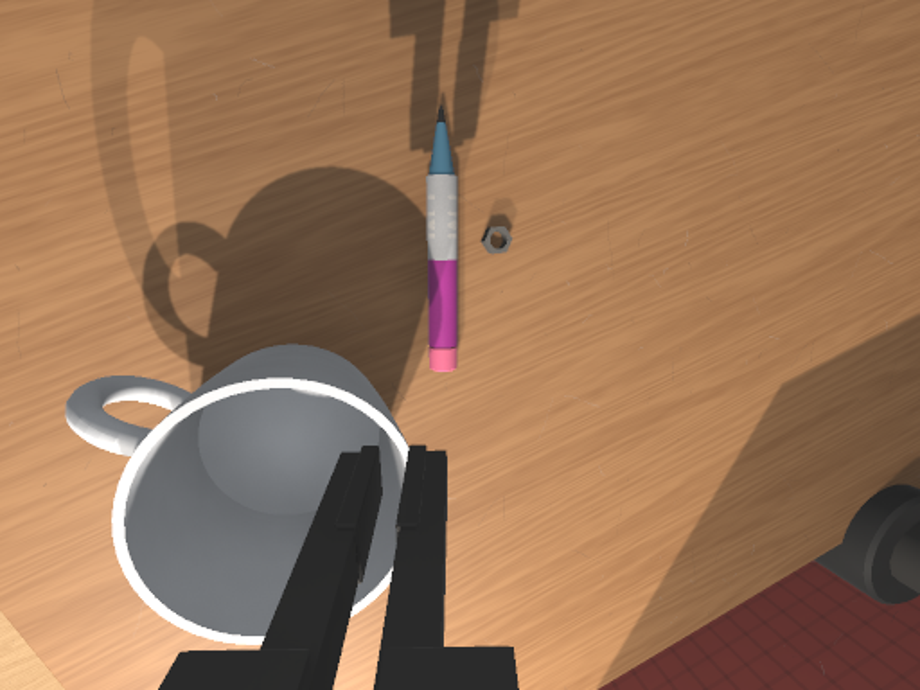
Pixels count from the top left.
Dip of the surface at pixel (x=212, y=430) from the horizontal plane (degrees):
0
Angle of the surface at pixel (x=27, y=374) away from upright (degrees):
90
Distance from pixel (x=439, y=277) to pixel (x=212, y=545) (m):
0.149
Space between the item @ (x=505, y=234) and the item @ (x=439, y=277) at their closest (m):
0.014
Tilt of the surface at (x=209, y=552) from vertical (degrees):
4
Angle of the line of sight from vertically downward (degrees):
19
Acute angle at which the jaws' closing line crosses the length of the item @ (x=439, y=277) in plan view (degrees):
90
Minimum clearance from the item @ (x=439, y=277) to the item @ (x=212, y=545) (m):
0.029
